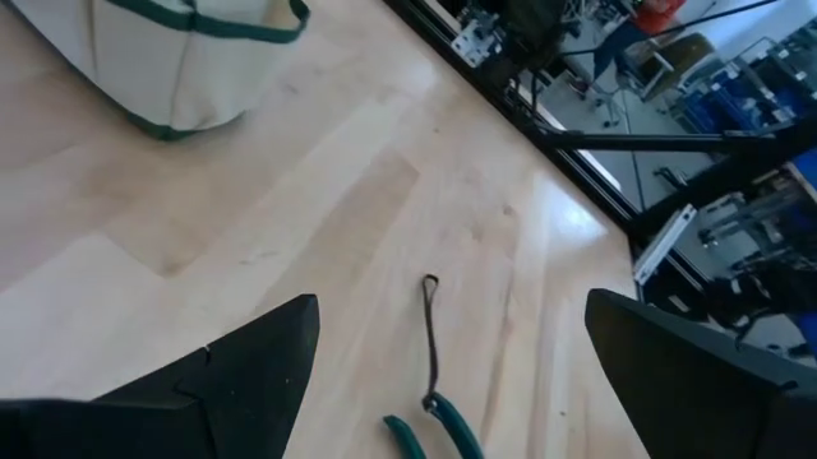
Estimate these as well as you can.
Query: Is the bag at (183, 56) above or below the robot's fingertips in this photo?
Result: The bag at (183, 56) appears above the robot's fingertips in the photo.
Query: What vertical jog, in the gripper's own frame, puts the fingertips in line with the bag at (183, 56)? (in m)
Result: Looks like 0.070 m up.
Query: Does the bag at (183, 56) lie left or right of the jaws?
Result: Left, as far as I can tell.
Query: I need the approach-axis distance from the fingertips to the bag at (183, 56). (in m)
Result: The bag at (183, 56) is 0.139 m ahead.
